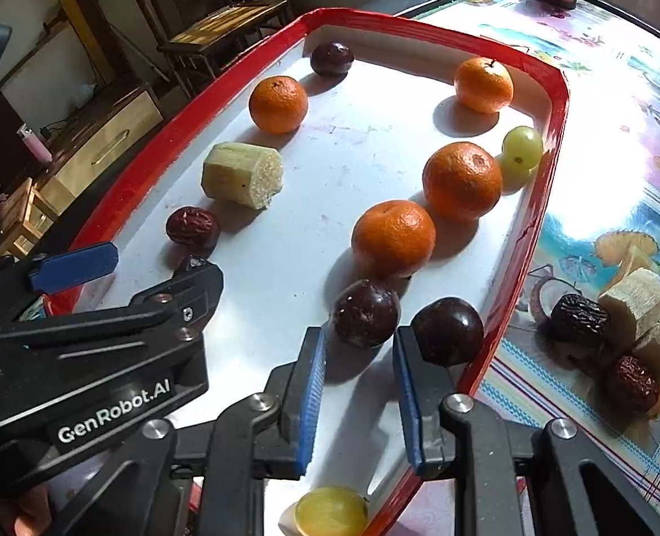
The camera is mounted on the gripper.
Prompt: Work out how much farther the spot at (632, 173) lies from the camera than the yellow grape at (330, 514) does. Report lengths in cm. A rough figure will do. Just the number.
Response: 5

Prompt: Is the spot at (333, 249) nearer to the camera than the spot at (546, 15), or the other way round?
Response: spot at (333, 249)

Prompt: What's the camera depth reading for the green grape at (523, 150)? Report lengths in cm. A rough figure will do. Just the number.
Response: 15

Prompt: which one closer to camera, the spot at (295, 157) or the spot at (426, 340)?
Response: spot at (426, 340)

Prompt: what depth is the spot at (359, 116) at
Report lengths in cm. A rough figure will do. Just the number.
Response: 20

